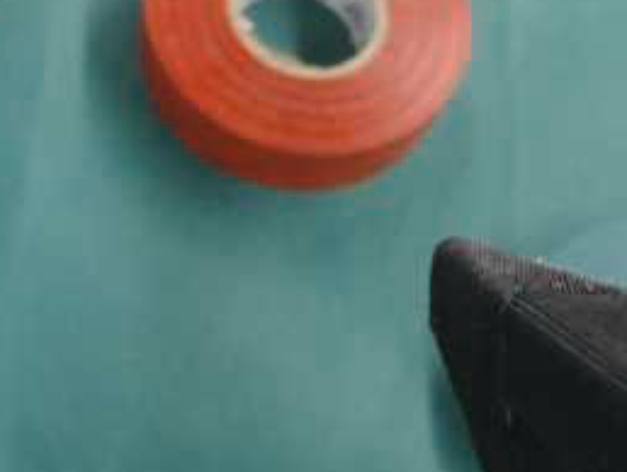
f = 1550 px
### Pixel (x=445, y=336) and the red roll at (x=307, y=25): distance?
197 millimeters

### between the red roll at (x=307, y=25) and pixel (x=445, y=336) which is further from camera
The red roll at (x=307, y=25)

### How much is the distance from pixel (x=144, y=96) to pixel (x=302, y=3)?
46 millimeters

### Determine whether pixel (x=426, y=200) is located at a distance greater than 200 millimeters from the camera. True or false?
True

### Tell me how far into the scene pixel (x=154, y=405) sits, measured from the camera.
311 millimeters

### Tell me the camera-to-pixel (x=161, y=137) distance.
338 millimeters

